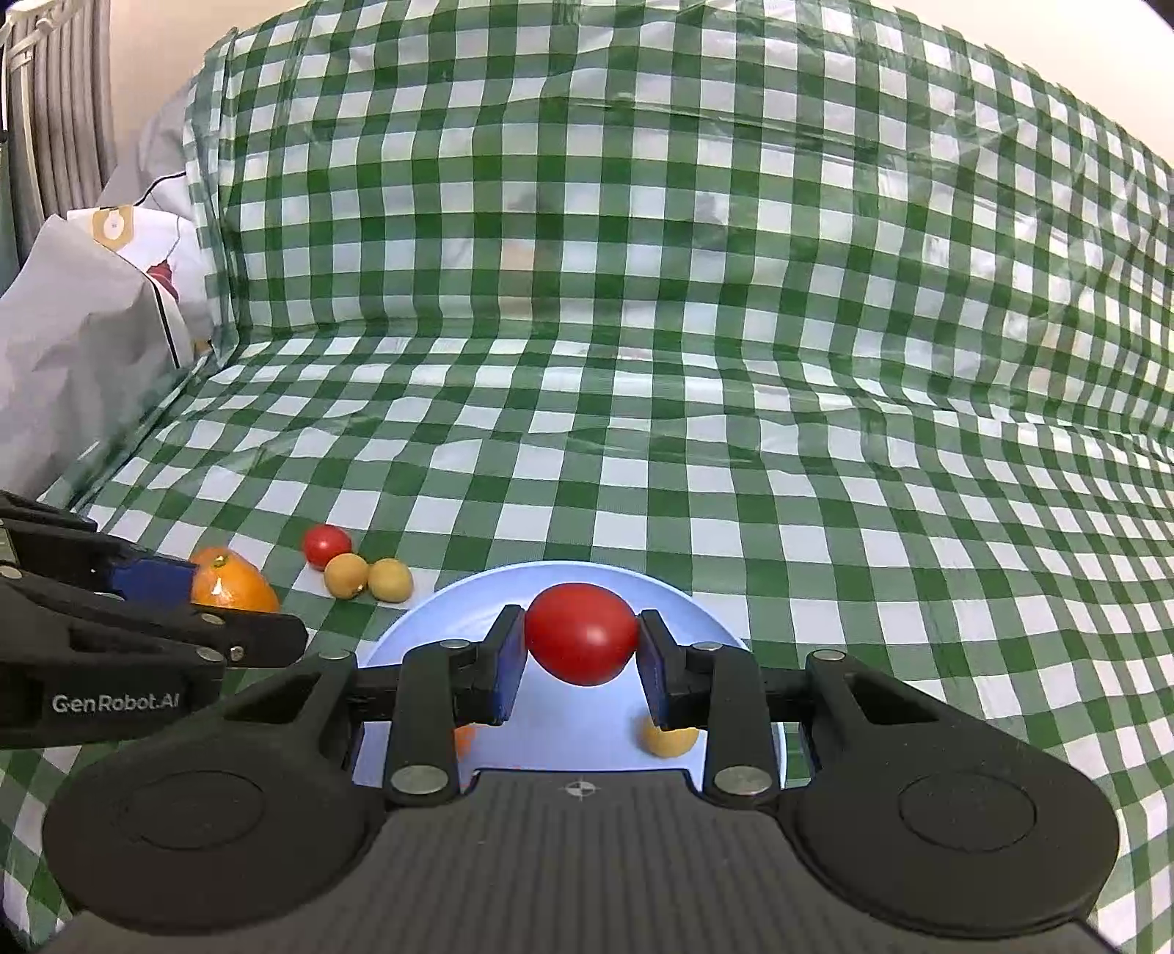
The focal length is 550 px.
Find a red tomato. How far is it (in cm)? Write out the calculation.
Pixel: (580, 630)
Opposite edges: (533, 601), (626, 663)
Size in the image = sqrt((626 - 533)**2 + (663 - 601)**2) = 112 px
True size ~ 2.9 cm
Depth = focal length * true size / size in the image = 550 * 2.9 / 112 = 14.2 cm
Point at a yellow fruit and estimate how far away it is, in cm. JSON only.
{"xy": [389, 581], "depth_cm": 30.4}
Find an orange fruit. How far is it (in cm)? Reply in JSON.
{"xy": [226, 581], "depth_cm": 15.8}
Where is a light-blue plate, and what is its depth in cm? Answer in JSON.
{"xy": [560, 726], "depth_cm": 25.1}
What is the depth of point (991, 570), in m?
0.323
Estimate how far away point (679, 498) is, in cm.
37.9
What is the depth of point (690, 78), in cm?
40.9
